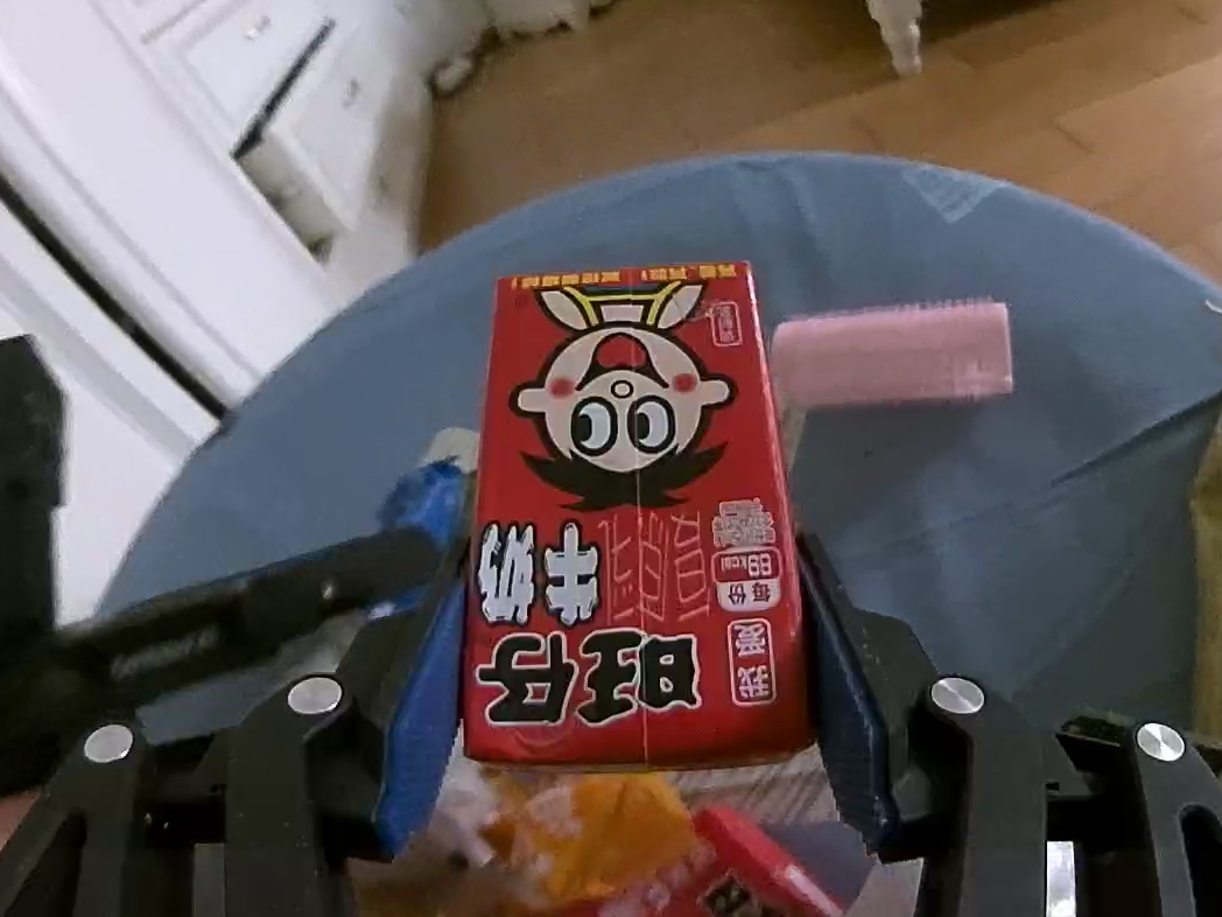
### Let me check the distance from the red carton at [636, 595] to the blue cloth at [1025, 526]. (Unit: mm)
Around 127 mm

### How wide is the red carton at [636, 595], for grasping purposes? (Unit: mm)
Around 48 mm

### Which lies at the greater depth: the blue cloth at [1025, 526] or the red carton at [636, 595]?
The blue cloth

